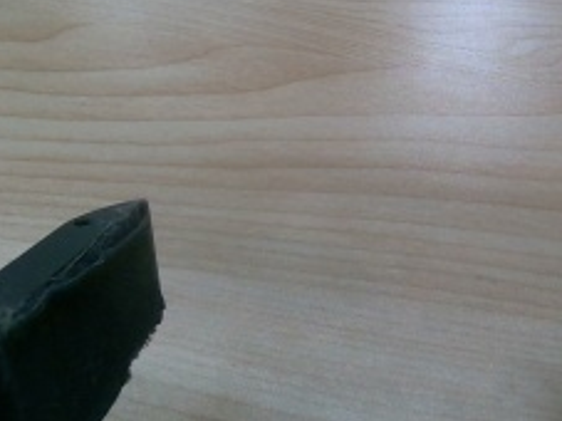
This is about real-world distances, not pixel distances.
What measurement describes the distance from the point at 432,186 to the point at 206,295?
6.4 cm

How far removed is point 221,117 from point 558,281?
10.4 centimetres

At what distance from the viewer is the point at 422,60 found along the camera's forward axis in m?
0.174

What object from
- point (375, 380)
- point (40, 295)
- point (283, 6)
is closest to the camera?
point (40, 295)

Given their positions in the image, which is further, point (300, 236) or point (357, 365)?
point (300, 236)

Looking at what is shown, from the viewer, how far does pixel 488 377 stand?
110 mm

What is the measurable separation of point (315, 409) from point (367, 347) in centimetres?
1.7

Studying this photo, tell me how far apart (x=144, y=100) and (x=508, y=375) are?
128 mm

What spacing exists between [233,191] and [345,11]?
8.9cm

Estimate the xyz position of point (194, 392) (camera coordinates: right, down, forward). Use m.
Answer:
(-0.017, 0.037, 0.116)

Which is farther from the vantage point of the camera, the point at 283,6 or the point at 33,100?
the point at 283,6

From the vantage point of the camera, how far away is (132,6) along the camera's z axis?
201 mm

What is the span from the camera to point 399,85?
0.167 m

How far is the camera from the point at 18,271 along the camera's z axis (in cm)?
7.3

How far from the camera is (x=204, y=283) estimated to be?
13.1 cm

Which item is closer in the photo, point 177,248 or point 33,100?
point 177,248

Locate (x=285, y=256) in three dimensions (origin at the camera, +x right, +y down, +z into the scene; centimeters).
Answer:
(0.2, 1.1, 13.3)

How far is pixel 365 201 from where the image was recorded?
14.1cm

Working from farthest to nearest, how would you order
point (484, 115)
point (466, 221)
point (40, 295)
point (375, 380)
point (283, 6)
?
point (283, 6) > point (484, 115) > point (466, 221) > point (375, 380) > point (40, 295)

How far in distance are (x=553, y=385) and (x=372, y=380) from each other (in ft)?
0.127

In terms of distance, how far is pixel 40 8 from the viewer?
20.3 cm

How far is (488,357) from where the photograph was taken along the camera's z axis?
11.3 cm

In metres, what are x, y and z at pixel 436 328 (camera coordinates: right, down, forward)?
(0.035, 0.027, 0.118)
